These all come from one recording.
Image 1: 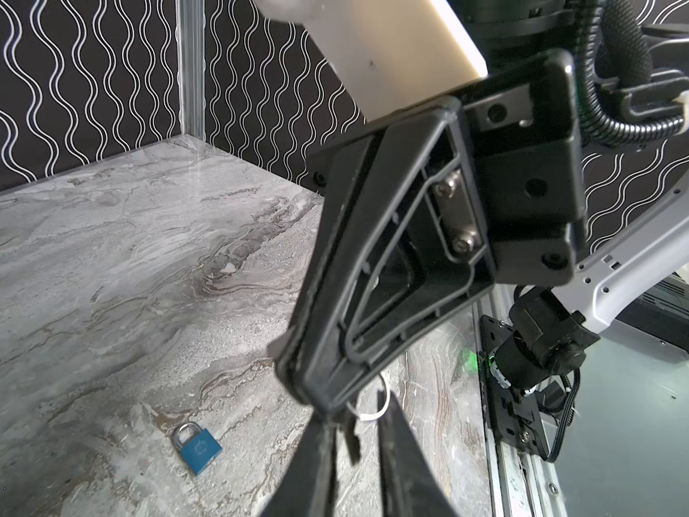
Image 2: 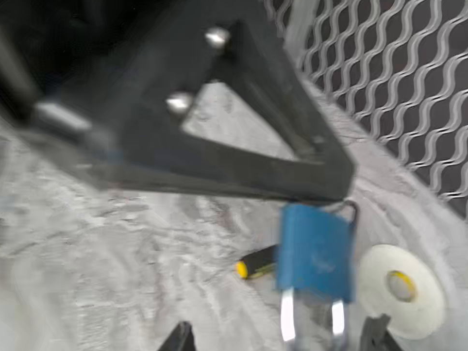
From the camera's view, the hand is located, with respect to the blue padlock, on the left.
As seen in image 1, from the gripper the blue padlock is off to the left.
